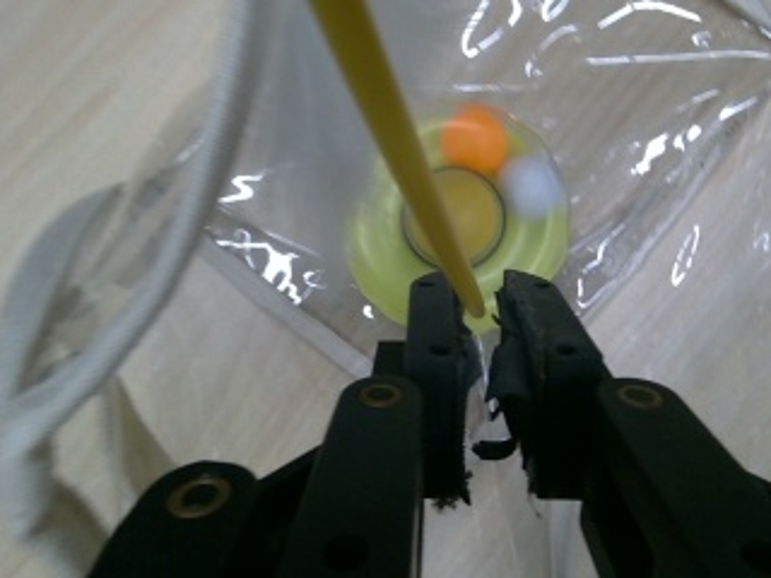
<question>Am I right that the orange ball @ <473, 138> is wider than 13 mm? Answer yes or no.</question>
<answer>Yes</answer>
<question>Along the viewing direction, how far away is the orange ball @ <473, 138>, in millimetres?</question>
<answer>188 mm</answer>
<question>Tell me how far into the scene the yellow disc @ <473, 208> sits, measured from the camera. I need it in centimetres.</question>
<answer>18.9 cm</answer>
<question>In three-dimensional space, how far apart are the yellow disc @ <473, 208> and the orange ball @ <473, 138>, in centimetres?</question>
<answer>2.5 cm</answer>
